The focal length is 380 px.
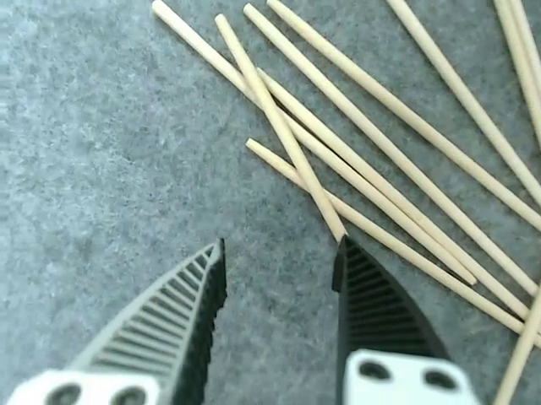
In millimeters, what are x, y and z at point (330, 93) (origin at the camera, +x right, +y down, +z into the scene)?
(27, -48, 167)

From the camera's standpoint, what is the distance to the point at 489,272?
182 mm

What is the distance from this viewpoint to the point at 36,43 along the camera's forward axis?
0.155 meters

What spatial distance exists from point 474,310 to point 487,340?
0.016 m

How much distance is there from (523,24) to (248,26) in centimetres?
12.9

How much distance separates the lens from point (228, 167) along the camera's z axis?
166mm

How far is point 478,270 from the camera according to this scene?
0.177 meters

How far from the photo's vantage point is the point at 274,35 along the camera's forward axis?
16.4 centimetres

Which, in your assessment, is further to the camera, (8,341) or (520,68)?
(520,68)

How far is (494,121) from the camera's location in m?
0.183

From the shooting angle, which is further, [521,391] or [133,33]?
[521,391]

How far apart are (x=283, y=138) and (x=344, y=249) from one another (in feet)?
0.190

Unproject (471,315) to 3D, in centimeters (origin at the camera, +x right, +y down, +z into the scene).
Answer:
(9.5, 5.3, 18.2)

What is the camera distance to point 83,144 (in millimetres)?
159

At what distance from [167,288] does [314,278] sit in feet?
0.276

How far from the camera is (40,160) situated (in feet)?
0.514

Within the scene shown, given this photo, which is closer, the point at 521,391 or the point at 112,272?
the point at 112,272

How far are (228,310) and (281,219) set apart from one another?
46 millimetres

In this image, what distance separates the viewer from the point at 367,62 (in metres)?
0.174

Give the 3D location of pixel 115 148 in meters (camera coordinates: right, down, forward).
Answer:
(-0.064, -0.023, 0.160)

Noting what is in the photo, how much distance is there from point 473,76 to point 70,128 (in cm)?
18.2
